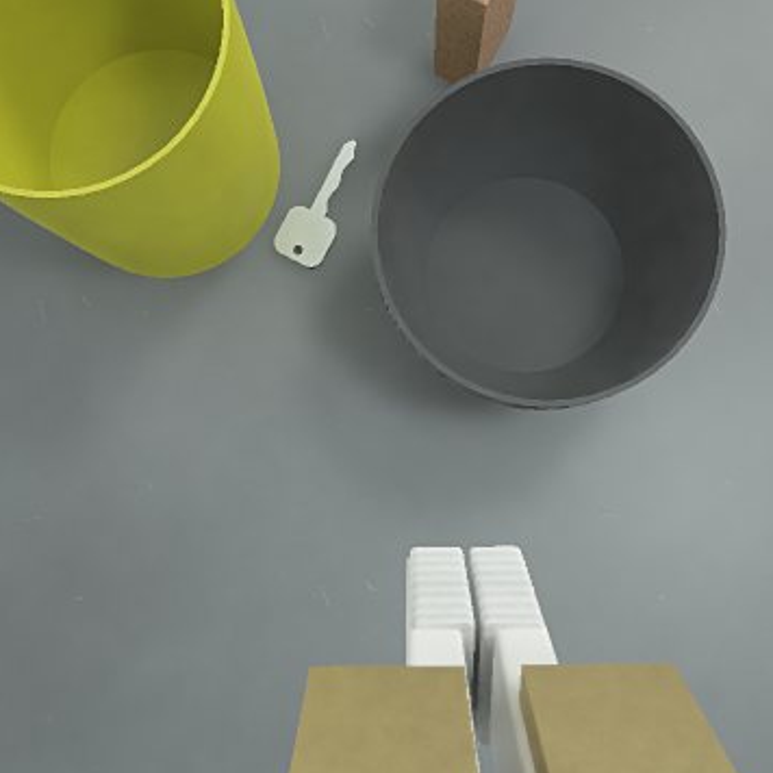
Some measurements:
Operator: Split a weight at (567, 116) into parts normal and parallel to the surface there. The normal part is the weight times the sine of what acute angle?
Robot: 17 degrees
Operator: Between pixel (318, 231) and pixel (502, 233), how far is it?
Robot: 3 inches
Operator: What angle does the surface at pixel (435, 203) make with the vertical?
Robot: 38 degrees
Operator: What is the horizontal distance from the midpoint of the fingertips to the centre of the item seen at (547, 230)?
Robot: 4 inches
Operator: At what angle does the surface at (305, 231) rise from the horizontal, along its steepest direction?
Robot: 0 degrees
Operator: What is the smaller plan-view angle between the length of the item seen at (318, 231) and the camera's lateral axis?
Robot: 63 degrees
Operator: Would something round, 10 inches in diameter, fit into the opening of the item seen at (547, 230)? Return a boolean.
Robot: False
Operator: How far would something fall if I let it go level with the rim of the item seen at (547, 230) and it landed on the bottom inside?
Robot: 2 inches
